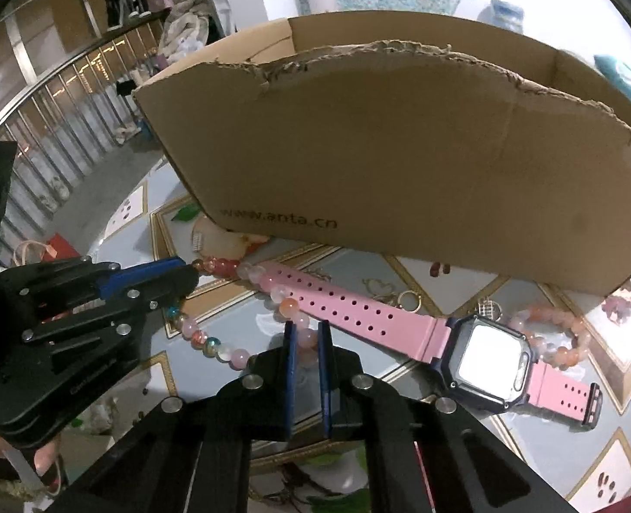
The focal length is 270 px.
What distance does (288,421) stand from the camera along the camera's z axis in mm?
62

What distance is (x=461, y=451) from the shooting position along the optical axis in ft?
0.146

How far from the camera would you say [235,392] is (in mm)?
69

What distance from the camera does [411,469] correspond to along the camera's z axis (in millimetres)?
41

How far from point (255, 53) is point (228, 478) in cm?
23.1

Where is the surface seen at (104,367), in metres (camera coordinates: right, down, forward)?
(-0.086, 0.045, 0.075)

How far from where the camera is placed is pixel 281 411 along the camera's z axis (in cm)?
6.4

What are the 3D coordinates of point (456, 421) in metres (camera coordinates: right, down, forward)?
(0.040, 0.046, 0.056)

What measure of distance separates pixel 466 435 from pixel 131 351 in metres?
0.131

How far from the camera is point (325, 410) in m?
0.070

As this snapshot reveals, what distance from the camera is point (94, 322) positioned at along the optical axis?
85 millimetres

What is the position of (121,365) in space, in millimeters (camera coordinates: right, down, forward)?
(-85, 47, 86)

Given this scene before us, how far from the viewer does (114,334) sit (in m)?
0.085

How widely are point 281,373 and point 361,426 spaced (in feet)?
0.103

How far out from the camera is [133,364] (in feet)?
0.303

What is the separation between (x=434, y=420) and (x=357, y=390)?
1.01 inches

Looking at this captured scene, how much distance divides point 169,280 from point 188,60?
0.123m

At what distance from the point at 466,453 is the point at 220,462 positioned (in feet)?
0.193
